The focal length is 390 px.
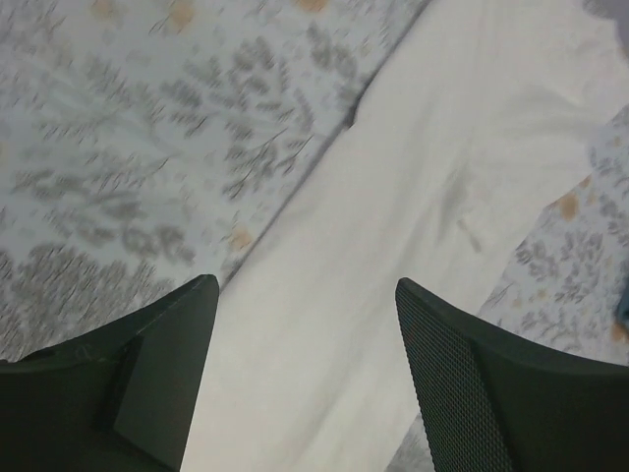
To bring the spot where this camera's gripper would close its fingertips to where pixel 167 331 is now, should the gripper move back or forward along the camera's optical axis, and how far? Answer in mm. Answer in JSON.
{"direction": "back", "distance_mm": 49}

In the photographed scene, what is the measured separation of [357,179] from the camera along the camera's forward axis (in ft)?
0.975

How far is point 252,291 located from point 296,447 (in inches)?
5.56

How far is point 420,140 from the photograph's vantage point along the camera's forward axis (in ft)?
1.042

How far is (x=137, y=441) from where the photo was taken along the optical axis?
8.3 cm

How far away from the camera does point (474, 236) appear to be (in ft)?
1.192

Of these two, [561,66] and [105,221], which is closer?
[105,221]

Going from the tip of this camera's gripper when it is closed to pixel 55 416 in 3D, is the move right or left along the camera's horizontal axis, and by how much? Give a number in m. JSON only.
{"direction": "left", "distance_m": 0.036}

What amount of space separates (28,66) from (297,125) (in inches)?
6.13

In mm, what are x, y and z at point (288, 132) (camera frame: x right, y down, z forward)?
(-13, -74, 267)

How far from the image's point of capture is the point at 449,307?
4.31 inches

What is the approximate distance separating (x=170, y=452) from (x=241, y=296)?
0.168 meters

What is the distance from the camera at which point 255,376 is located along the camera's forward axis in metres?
0.285

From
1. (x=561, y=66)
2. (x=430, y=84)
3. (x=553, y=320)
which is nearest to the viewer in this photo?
(x=430, y=84)

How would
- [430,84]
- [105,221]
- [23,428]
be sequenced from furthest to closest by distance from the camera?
[430,84]
[105,221]
[23,428]

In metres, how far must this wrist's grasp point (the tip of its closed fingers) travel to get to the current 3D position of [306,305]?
0.149

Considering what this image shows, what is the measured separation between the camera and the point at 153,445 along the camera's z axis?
0.092 meters

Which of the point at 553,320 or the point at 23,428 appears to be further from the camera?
the point at 553,320

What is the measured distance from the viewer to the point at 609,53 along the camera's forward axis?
408 millimetres

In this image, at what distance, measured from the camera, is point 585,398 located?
4.7 cm

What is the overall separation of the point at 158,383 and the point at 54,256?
0.165m

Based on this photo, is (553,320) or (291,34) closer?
(291,34)

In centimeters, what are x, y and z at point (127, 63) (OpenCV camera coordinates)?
(-10.3, -10.1, 21.8)

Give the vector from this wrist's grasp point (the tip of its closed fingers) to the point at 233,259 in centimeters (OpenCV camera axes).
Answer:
(-4.9, -0.5, 11.5)

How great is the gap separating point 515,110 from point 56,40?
367 mm

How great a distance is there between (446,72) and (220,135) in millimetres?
200

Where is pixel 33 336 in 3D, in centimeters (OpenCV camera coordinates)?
(-15.7, 5.6, 21.9)
